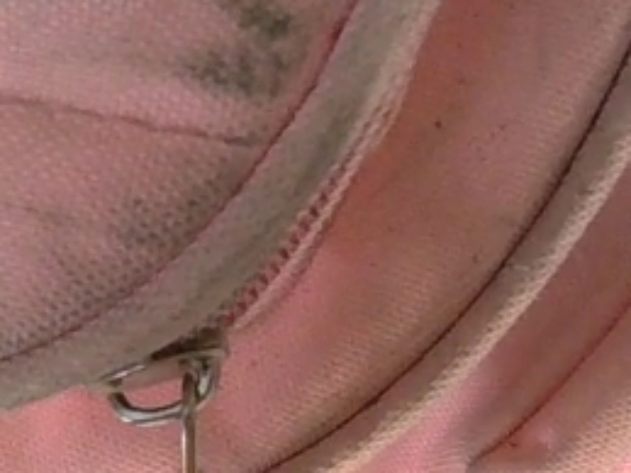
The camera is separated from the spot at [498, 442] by 0.148 m.
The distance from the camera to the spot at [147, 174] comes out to 0.105 m.
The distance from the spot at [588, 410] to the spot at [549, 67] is 0.051 m.
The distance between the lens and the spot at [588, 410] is 0.146 m.
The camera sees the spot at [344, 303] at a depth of 0.128 m.
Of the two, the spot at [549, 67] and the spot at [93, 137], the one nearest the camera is the spot at [93, 137].
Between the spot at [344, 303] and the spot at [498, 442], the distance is 0.038 m.
